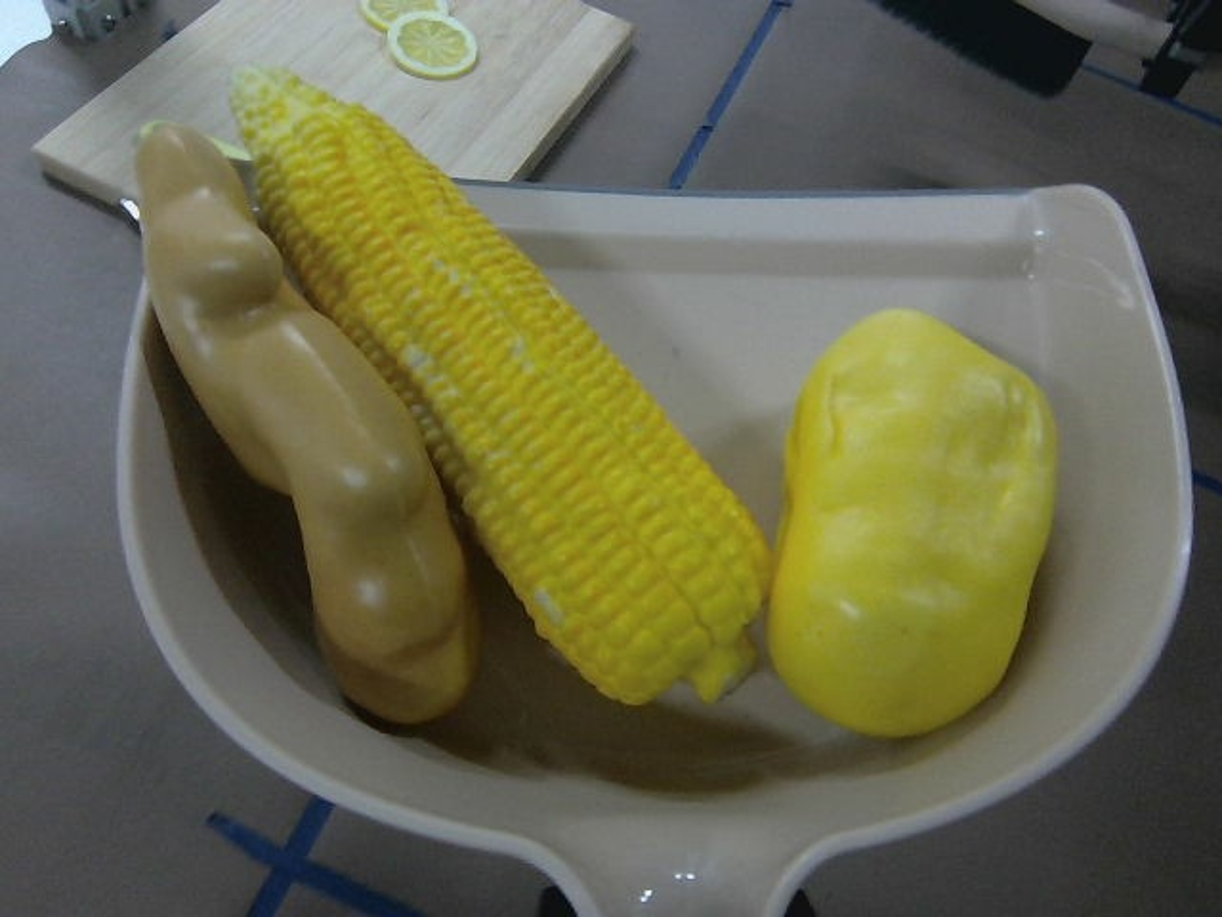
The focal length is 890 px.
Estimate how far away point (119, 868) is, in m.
0.346
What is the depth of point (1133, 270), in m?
0.207
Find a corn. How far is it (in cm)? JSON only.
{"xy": [518, 423], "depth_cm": 17.7}
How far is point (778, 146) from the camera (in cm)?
61.9
